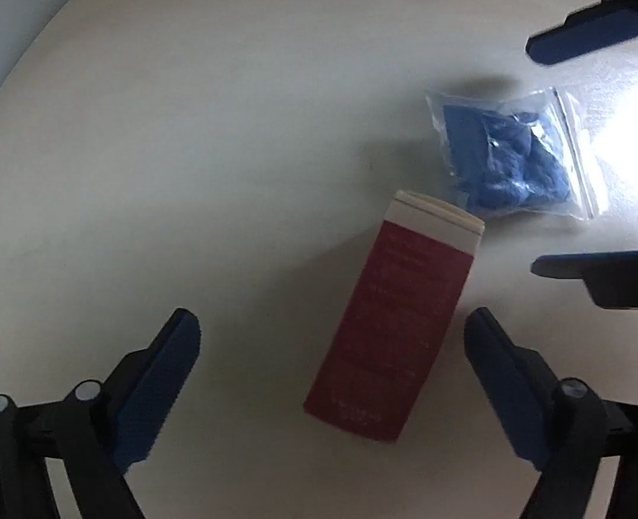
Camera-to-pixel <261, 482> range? about 0.110 m
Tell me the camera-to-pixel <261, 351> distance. about 0.118 m
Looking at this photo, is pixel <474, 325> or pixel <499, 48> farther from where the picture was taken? pixel <499, 48>
